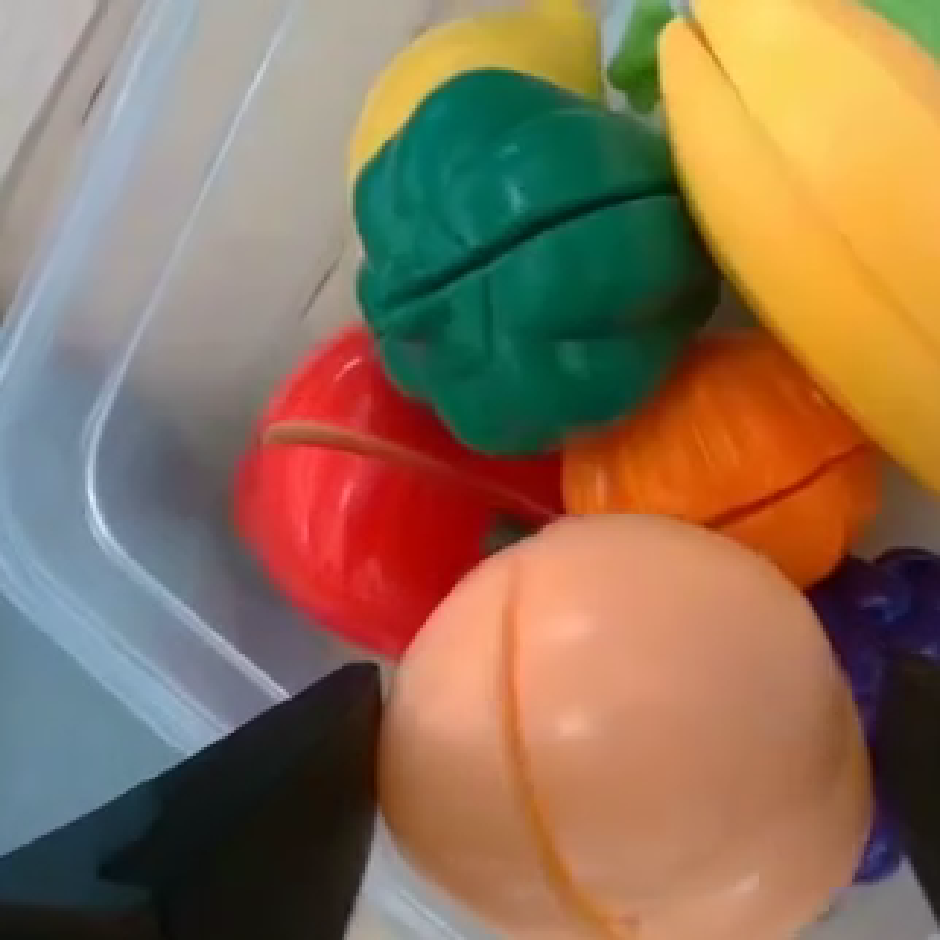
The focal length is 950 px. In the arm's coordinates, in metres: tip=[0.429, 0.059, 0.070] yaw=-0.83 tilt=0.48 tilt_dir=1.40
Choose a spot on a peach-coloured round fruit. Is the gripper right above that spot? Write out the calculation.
Peach-coloured round fruit: at (626, 760)
Where the gripper would land: (622, 699)
Gap right in the picture ≈ 0.005 m
Gap up in the picture ≈ -0.003 m
Picture right, in the arm's axes = (cos(yaw), sin(yaw)) = (cos(-0.83), sin(-0.83)) = (0.675, -0.738)
Picture up, in the arm's axes = (-sin(yaw), cos(yaw)) = (0.738, 0.675)
Move = gap right × picture right + gap up × picture up = 0.005 × (0.675, -0.738) + (-0.003) × (0.738, 0.675) = (0.001, -0.006) m
New position = tip + move = (0.429, 0.059) + (0.001, -0.006) = (0.430, 0.053) m
Length of the move = √(0.001² + (-0.006)²) = 0.006 m
Lined up (within 0.02 m)? 0.006 < 0.02, so yes
